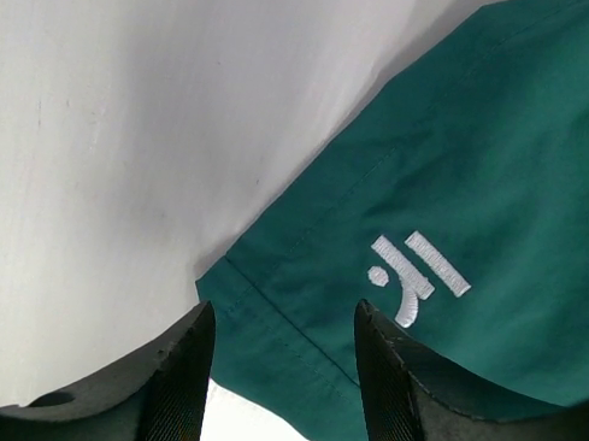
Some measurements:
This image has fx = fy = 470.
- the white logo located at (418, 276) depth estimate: 17 cm.
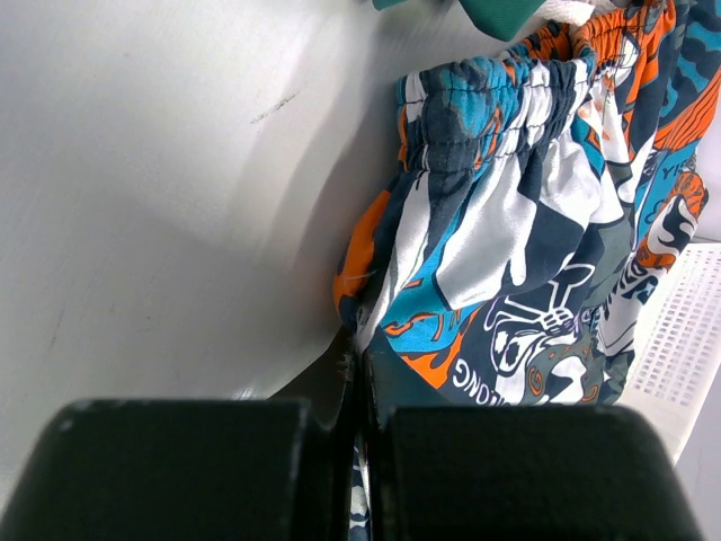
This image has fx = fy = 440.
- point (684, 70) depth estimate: 21 cm.
